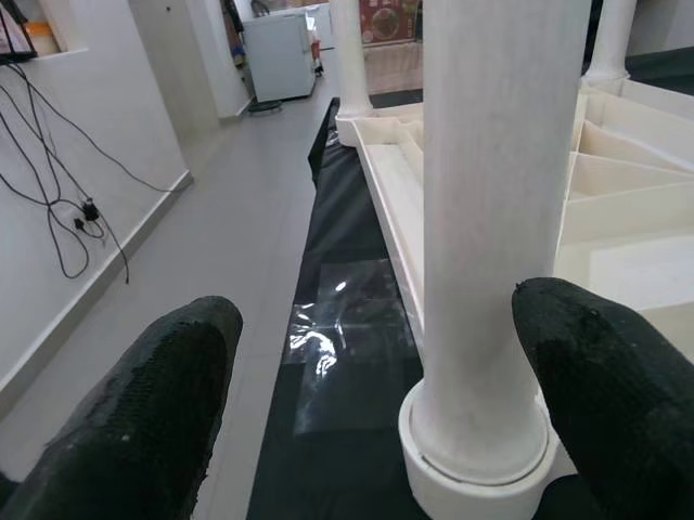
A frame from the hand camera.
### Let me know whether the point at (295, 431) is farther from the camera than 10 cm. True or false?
true

